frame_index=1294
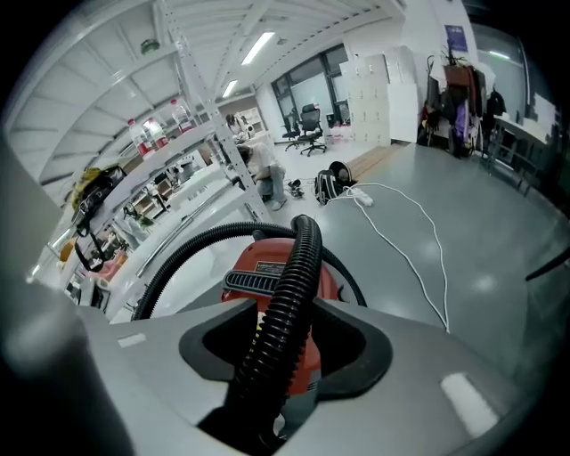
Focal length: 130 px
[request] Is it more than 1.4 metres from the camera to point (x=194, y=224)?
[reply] nope
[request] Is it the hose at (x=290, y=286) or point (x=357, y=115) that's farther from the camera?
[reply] point (x=357, y=115)
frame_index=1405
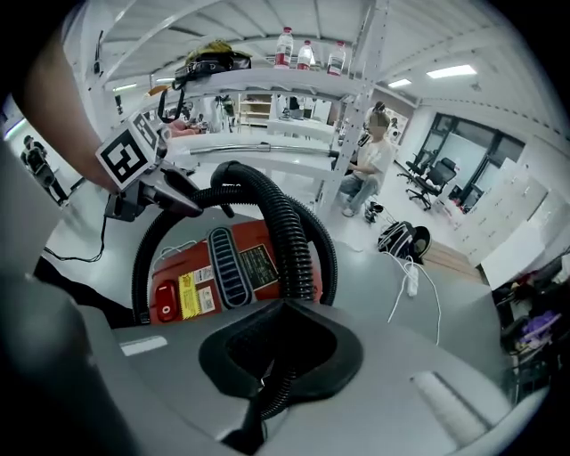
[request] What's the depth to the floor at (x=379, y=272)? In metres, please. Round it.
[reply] 0.66 metres
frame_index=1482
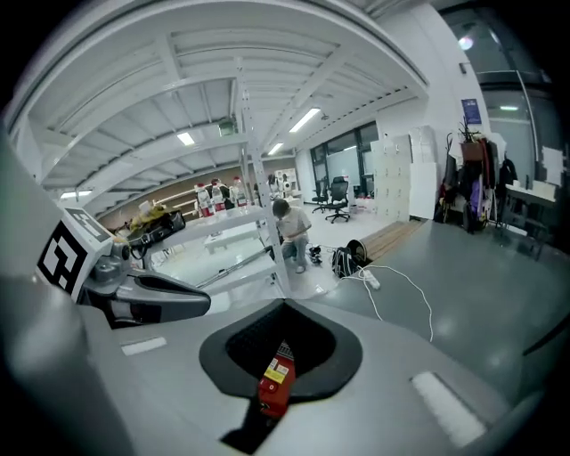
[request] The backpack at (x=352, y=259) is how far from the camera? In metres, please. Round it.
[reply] 1.30 metres
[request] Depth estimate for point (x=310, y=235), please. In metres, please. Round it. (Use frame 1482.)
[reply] 2.90 metres
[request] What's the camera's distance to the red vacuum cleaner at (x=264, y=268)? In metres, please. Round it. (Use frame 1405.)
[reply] 0.17 metres
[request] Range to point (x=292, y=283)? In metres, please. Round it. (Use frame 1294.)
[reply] 0.10 metres
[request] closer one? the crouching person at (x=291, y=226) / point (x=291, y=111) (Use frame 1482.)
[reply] the crouching person at (x=291, y=226)
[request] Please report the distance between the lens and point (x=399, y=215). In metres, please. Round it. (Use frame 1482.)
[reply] 2.34 metres
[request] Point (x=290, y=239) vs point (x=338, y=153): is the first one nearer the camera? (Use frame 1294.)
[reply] yep
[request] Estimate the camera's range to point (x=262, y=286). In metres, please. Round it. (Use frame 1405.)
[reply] 0.16 metres
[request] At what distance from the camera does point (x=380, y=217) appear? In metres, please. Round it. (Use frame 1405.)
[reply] 1.51 metres
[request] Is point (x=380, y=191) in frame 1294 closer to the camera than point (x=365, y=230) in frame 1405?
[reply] yep
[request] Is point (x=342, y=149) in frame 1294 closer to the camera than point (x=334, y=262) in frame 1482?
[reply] nope
